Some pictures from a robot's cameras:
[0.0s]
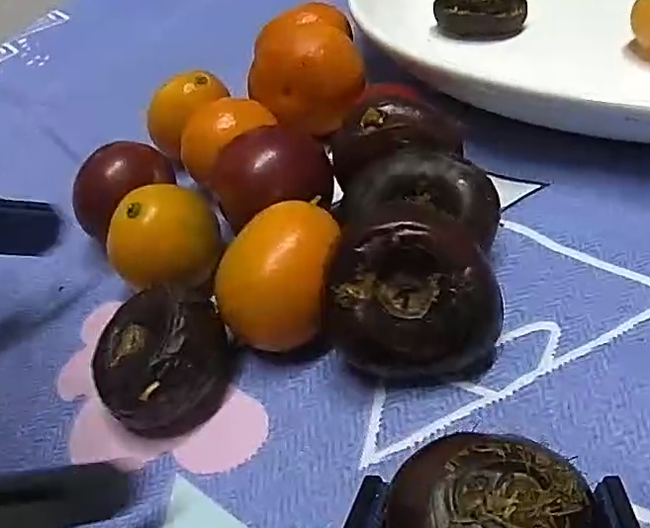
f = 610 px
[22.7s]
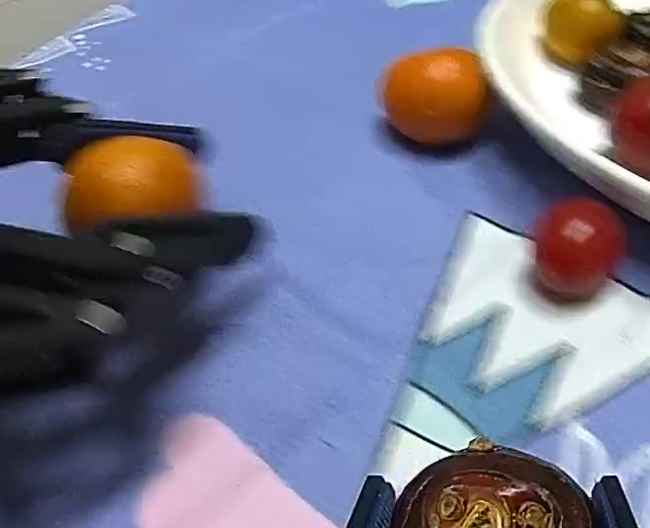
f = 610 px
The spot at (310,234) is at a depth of 0.217 meters.
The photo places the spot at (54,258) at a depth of 0.132 meters.
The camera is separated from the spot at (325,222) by 0.220 meters.
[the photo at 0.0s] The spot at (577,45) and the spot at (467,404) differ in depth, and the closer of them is the spot at (467,404).
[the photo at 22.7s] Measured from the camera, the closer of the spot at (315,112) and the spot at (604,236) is the spot at (604,236).
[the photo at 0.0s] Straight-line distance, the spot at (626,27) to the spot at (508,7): 0.067 meters.
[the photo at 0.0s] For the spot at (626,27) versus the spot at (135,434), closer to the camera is the spot at (135,434).
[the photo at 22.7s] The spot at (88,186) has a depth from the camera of 0.168 meters.
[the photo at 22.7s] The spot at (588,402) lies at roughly 0.148 meters from the camera.
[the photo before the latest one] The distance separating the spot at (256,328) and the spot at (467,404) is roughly 0.057 meters.
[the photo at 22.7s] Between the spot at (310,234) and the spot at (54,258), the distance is 0.104 meters.
